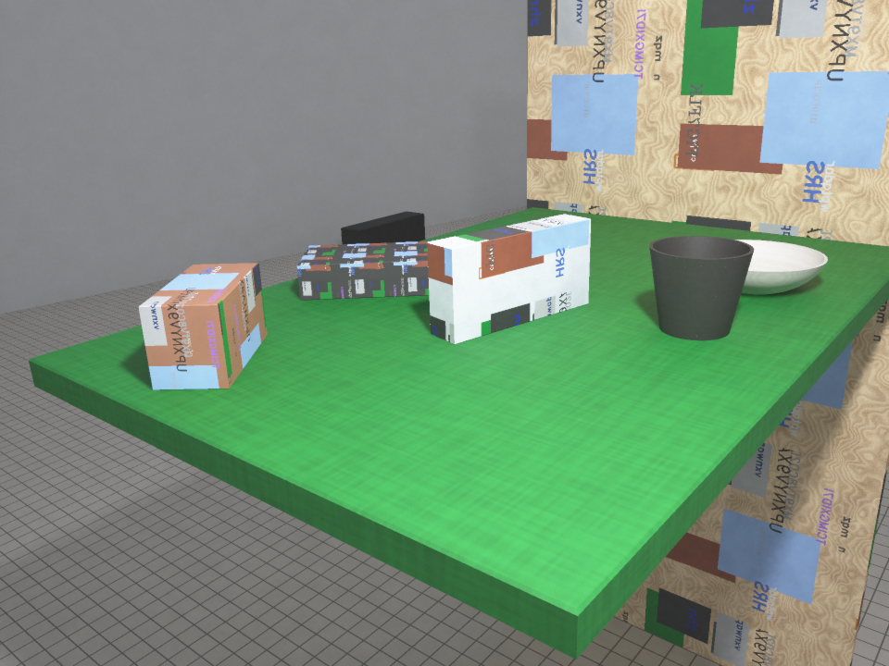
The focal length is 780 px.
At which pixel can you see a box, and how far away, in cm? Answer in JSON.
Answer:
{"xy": [507, 276], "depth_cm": 73.1}

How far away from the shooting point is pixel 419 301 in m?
0.842

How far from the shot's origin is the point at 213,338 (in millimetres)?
618

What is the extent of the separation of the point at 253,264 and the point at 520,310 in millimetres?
258

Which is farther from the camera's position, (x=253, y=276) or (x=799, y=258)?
(x=799, y=258)

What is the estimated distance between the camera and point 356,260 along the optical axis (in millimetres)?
856

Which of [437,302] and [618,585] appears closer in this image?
[618,585]

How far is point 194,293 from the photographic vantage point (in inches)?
25.12

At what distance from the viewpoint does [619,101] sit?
117.4 centimetres

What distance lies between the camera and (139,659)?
140.6 centimetres

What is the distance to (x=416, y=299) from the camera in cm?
84.9

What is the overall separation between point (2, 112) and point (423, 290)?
3.121 meters

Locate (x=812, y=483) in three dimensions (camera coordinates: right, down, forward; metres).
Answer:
(0.547, 0.224, 1.152)

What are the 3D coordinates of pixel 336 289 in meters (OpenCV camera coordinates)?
(-0.119, -0.048, 0.855)

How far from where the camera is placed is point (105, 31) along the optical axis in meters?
3.414

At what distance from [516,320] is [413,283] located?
0.496 ft

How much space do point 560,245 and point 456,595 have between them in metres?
0.427

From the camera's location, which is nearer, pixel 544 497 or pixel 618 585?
pixel 618 585
